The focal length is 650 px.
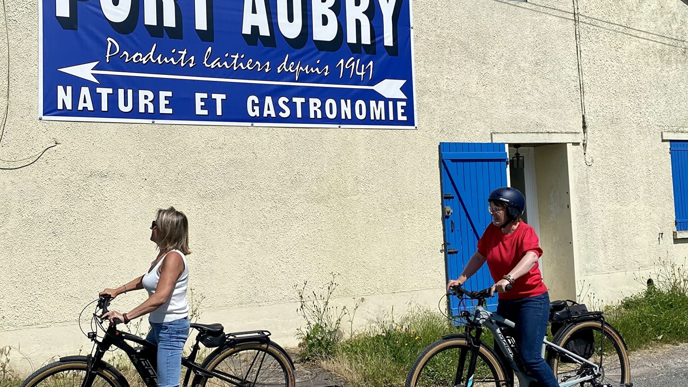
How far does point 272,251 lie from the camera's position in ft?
21.5

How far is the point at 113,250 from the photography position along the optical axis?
19.6 feet

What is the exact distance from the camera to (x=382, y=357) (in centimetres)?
573

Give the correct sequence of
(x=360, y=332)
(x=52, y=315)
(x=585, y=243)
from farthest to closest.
1. (x=585, y=243)
2. (x=360, y=332)
3. (x=52, y=315)

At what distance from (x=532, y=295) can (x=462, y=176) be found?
3273 mm

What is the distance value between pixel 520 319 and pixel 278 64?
376 cm

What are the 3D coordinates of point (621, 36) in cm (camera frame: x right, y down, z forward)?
(368, -208, 861)

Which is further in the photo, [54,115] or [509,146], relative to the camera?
[509,146]

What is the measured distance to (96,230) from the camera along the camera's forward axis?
5930mm

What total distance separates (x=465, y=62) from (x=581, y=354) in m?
4.03

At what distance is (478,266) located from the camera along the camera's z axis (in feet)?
14.7

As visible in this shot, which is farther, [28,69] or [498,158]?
[498,158]

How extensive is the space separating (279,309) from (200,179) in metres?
1.53

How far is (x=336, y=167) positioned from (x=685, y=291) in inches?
194

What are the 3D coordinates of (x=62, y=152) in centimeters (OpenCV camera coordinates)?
(-254, -37, 585)

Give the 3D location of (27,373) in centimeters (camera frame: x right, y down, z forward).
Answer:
(-273, 155, 560)

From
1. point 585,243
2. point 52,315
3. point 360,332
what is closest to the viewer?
point 52,315

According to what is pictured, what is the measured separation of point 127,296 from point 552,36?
5873mm

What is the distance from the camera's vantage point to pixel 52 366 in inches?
150

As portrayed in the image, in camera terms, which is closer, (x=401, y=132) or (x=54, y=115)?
(x=54, y=115)

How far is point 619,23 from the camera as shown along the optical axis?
8625 millimetres

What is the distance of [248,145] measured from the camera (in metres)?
6.51

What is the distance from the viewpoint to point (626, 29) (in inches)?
340
